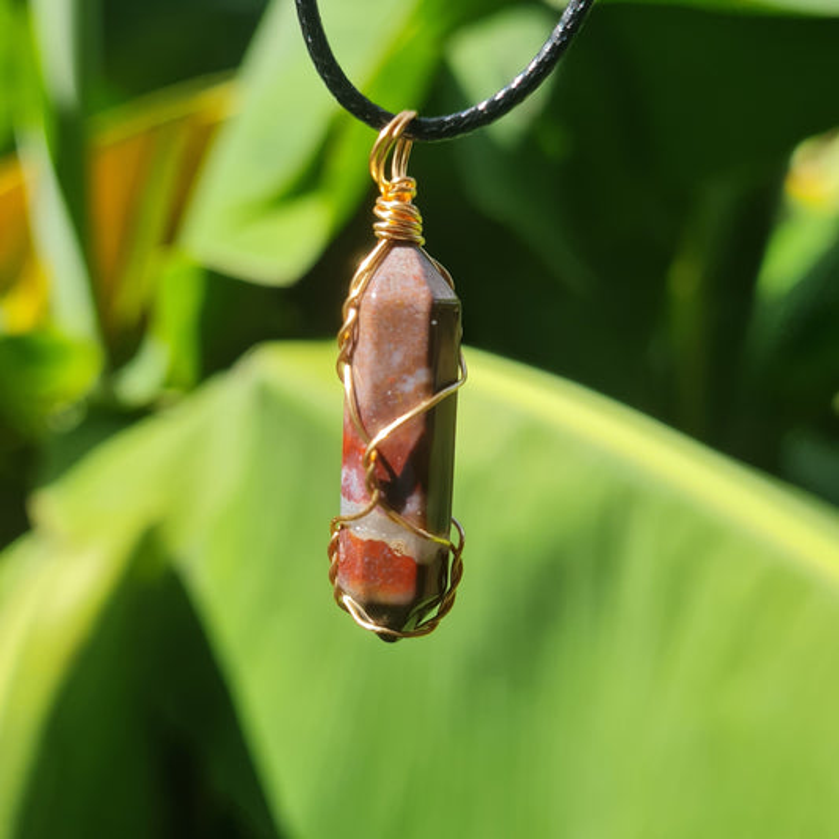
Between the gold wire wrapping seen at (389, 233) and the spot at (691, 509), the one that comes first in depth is the gold wire wrapping seen at (389, 233).
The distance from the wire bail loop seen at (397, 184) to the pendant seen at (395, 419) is 2 cm.
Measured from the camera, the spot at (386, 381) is 14 cm away.
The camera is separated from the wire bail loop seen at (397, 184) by 14 cm.
